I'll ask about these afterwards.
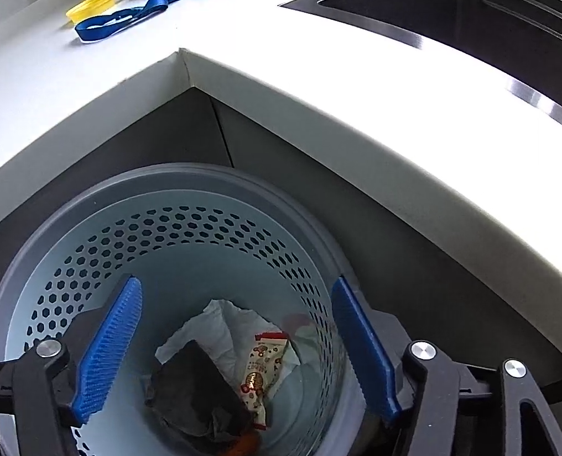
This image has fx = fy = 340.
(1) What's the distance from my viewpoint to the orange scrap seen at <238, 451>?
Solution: 12.5in
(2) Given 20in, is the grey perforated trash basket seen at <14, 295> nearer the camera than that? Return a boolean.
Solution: true
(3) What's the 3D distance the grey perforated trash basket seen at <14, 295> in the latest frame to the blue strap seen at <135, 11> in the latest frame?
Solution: 11.8in
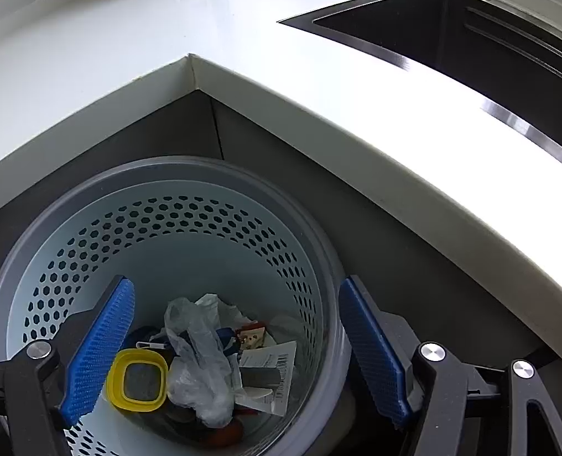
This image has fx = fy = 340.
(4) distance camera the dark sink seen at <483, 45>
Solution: 17.2in
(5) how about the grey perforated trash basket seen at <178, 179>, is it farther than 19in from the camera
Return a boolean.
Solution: false
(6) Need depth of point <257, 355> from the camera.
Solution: 10.4in
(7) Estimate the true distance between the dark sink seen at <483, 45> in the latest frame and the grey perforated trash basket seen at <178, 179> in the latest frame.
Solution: 20.8in
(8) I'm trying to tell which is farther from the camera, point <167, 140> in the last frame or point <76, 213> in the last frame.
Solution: point <167, 140> in the last frame
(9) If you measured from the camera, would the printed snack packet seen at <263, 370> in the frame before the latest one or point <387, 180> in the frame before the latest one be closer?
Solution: point <387, 180> in the frame before the latest one
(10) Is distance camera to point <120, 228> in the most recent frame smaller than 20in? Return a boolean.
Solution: true
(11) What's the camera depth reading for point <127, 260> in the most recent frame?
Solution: 12.8in
